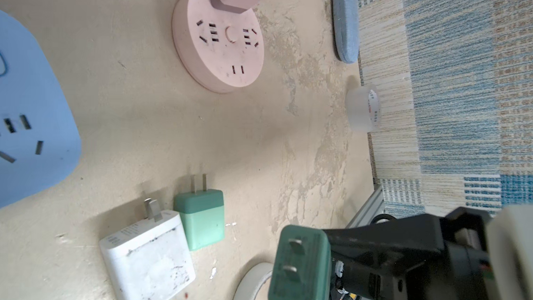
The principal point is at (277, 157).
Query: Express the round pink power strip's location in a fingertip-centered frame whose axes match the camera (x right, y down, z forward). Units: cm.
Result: (-4.5, -15.3, 13.9)
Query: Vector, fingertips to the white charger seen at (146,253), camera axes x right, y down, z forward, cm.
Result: (-8.6, 1.8, 7.9)
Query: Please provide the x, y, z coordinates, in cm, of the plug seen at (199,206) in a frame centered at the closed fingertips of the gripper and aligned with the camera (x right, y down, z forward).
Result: (-5.8, -0.6, 11.9)
